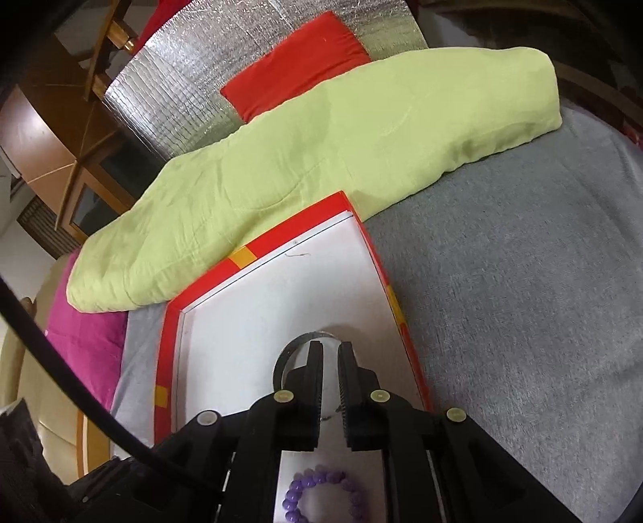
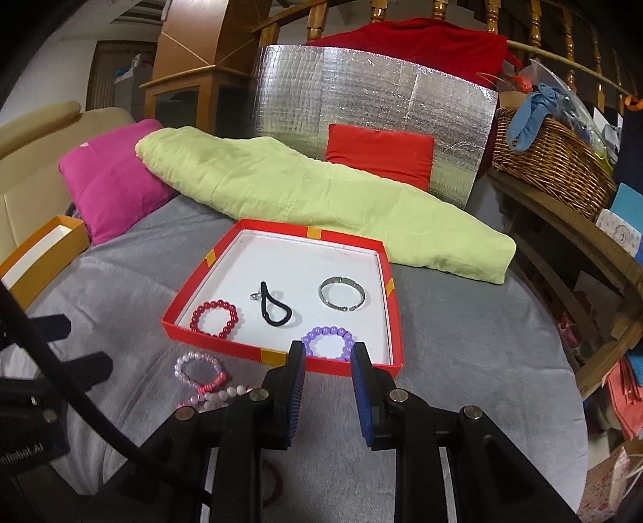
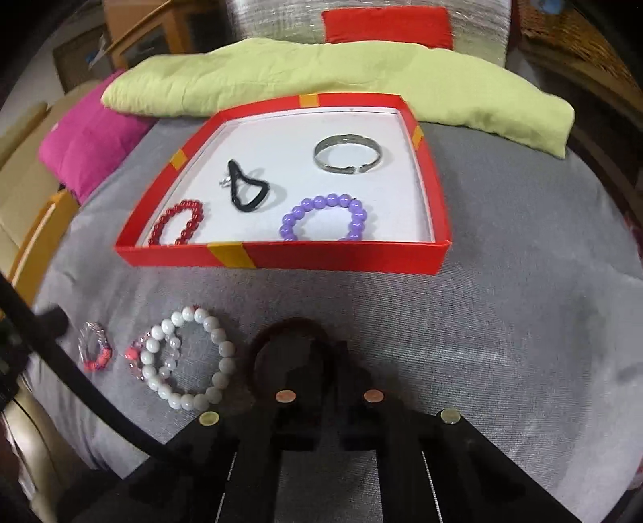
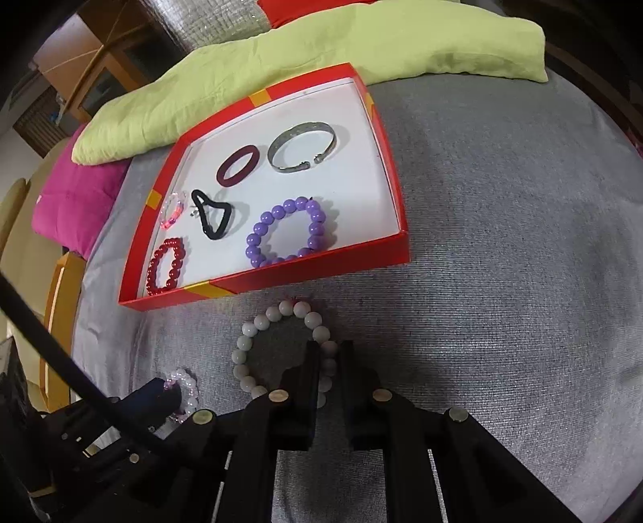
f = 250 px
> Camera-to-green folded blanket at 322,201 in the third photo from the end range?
447 mm
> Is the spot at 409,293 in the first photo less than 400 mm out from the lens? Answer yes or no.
yes
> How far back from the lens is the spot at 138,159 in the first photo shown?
648 mm
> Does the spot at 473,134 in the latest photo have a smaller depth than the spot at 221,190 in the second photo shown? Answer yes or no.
yes
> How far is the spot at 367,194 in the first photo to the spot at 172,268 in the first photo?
245 mm
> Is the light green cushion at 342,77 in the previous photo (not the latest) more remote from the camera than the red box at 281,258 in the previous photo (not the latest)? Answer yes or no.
yes
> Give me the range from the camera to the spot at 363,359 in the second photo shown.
103 mm
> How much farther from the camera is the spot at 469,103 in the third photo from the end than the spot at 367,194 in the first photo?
413 mm
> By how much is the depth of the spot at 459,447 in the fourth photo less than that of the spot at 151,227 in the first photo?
251 mm
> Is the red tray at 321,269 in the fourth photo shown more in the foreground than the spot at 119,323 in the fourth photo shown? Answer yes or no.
yes
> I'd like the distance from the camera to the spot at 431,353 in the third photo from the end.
286 mm
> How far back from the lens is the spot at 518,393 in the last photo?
89 mm
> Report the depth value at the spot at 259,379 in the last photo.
136 mm
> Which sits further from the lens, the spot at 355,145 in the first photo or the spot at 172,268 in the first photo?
the spot at 172,268 in the first photo
